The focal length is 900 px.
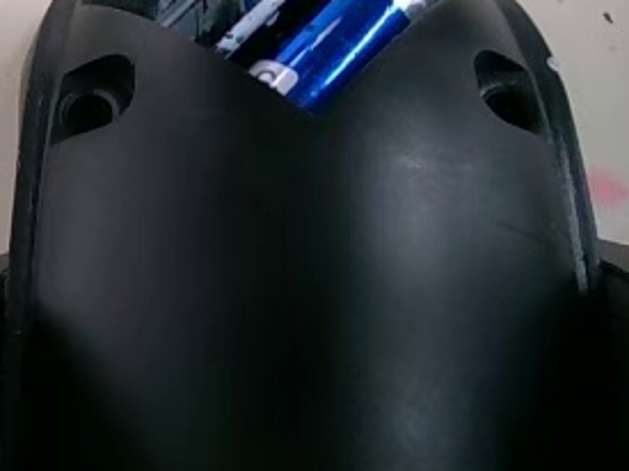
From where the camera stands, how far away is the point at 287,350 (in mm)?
77

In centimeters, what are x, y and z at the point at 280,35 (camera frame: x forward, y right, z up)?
(9.3, -0.4, 2.1)

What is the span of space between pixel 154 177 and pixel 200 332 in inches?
0.60

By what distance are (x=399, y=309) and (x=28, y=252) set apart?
0.109 feet

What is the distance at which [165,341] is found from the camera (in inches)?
2.99

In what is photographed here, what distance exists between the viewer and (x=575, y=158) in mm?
94

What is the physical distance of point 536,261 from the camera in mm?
85

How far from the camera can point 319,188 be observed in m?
0.08

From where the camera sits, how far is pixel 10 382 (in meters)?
0.08

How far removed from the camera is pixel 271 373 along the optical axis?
0.08 metres

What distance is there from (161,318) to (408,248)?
0.074 feet

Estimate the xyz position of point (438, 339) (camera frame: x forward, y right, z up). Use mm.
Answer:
(79, 10, -9)

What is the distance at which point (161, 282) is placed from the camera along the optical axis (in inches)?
3.07

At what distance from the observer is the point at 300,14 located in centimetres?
9.5

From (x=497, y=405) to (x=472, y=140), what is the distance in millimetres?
26

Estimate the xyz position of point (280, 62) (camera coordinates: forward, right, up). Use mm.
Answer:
(90, -3, 17)

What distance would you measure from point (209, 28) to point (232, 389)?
0.04 m
